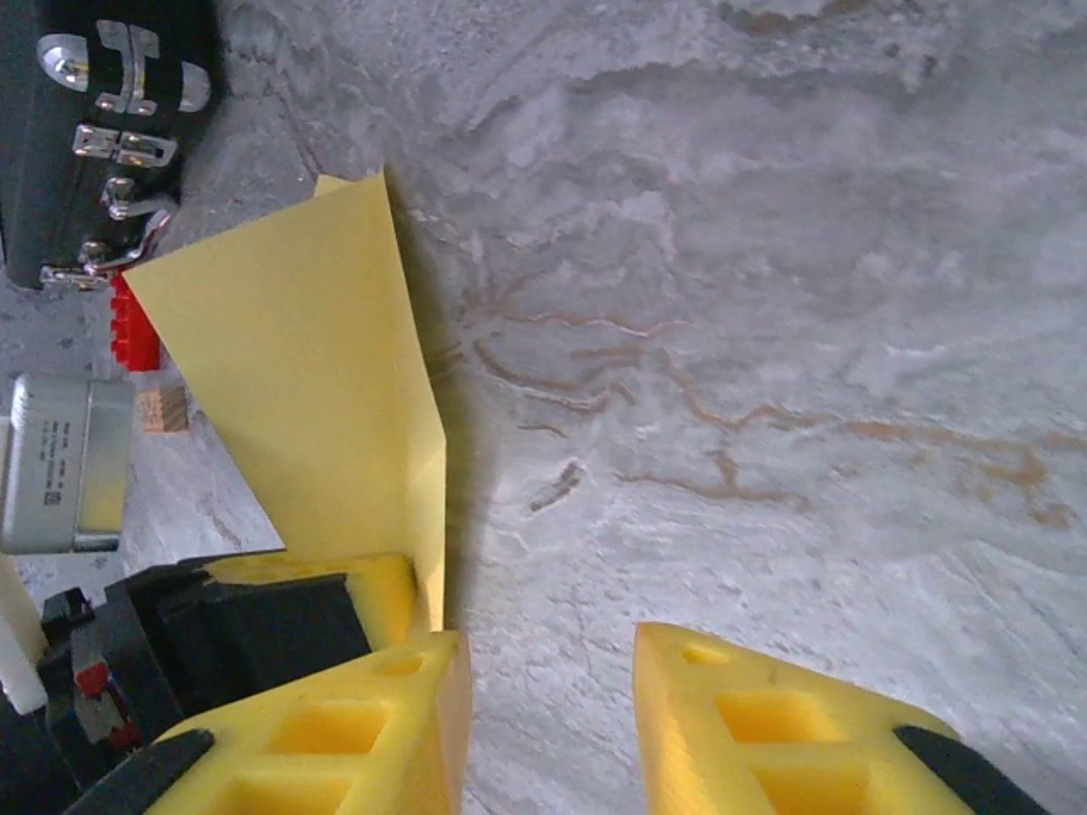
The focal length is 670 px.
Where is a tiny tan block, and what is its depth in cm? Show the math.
Position in the image: (163, 406)
Endpoints: (160, 387), (165, 431)
Size in pixels = sqrt((165 - 160)**2 + (431 - 387)**2) = 44 px
Physical size ~ 2.9 cm
Depth = focal length * physical size / size in pixels = 670 * 2.9 / 44 = 44.2 cm
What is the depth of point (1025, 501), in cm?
9.9
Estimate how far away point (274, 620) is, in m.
0.18
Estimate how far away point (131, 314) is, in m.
0.43
